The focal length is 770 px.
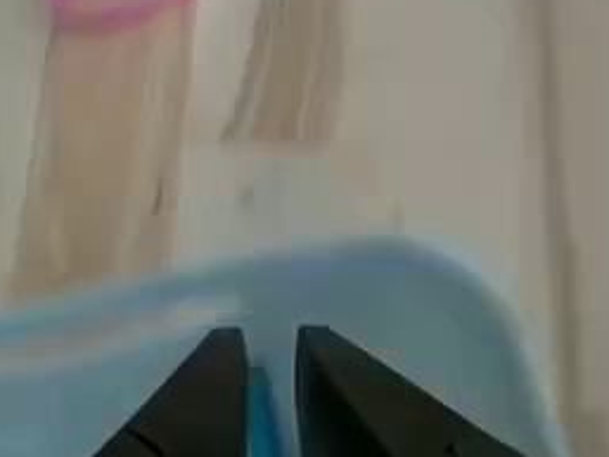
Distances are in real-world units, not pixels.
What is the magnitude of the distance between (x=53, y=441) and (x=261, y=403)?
53 millimetres

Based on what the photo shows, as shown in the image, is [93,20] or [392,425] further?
[93,20]

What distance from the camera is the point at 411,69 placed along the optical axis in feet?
0.718

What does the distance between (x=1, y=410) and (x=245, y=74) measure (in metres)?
0.112

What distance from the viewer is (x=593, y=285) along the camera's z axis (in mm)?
202

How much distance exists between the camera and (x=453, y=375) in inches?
7.70

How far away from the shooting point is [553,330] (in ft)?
0.652

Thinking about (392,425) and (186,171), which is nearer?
(392,425)

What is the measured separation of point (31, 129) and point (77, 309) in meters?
0.059

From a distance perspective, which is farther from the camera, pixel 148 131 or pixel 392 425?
pixel 148 131

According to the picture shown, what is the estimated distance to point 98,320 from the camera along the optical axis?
189 millimetres

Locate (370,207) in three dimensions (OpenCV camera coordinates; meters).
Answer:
(0.017, -0.006, 0.207)

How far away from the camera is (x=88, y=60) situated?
0.721 feet

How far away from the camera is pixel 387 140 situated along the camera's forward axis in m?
0.213

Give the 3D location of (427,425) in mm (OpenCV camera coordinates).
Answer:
(12, 19, 76)

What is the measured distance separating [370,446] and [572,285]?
0.142 meters

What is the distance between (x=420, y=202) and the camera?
0.681 feet
